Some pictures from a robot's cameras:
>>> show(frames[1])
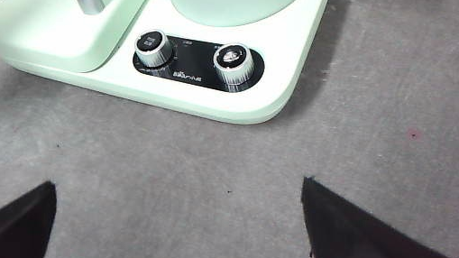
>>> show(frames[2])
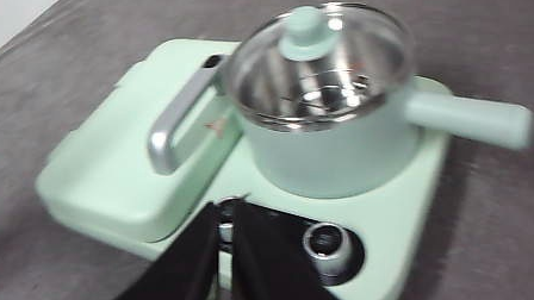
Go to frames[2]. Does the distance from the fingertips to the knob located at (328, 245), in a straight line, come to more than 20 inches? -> nope
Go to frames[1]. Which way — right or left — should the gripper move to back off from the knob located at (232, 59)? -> left
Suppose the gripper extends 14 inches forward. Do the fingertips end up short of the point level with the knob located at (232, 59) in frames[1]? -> nope
